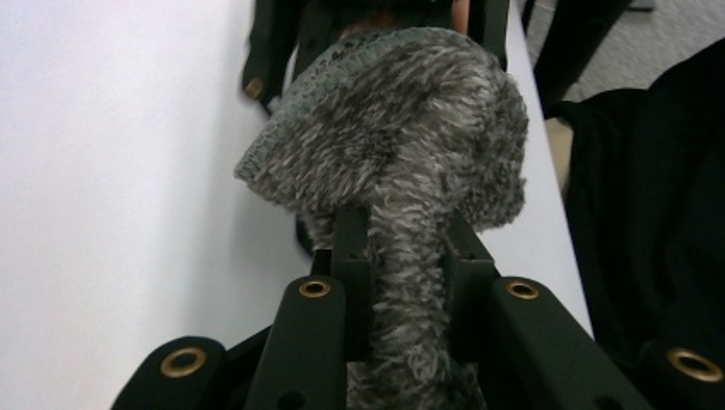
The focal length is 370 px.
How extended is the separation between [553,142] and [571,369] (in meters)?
0.325

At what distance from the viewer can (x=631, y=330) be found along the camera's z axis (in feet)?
0.801

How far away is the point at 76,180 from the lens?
196 mm

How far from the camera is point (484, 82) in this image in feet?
0.262

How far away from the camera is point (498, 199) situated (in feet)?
0.324

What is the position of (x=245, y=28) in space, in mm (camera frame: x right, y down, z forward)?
(-73, -111, 231)

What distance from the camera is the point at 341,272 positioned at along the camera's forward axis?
2.96 inches

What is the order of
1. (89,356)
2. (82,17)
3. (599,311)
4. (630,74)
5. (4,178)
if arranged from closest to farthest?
(89,356), (4,178), (82,17), (599,311), (630,74)

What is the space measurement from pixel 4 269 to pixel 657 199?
1.309ft

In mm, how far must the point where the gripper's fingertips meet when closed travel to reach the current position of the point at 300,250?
88

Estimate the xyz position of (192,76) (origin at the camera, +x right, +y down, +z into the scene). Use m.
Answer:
(-0.101, -0.077, 0.219)

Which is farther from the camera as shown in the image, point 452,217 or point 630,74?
point 630,74

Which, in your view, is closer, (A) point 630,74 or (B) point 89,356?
(B) point 89,356

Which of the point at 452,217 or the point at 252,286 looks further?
the point at 252,286

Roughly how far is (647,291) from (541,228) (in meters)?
0.108

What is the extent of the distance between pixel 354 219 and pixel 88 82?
21.5cm

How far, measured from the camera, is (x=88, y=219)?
190 millimetres

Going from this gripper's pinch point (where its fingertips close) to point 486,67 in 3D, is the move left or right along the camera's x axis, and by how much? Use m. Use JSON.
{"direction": "right", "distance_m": 0.017}

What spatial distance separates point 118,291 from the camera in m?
0.180

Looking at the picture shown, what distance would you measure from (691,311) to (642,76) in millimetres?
1087

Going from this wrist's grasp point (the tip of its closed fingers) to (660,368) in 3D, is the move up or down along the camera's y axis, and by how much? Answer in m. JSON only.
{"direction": "down", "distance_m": 0.017}

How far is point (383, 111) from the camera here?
0.086 metres

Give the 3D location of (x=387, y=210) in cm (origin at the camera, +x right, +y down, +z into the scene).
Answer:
(0.6, 0.1, 8.4)

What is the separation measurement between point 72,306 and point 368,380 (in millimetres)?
172

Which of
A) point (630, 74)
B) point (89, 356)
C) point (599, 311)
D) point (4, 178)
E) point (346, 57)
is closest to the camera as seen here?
point (346, 57)

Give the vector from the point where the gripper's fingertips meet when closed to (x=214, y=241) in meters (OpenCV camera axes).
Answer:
(-0.085, 0.011, 0.076)

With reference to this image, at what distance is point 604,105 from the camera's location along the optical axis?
0.358 m
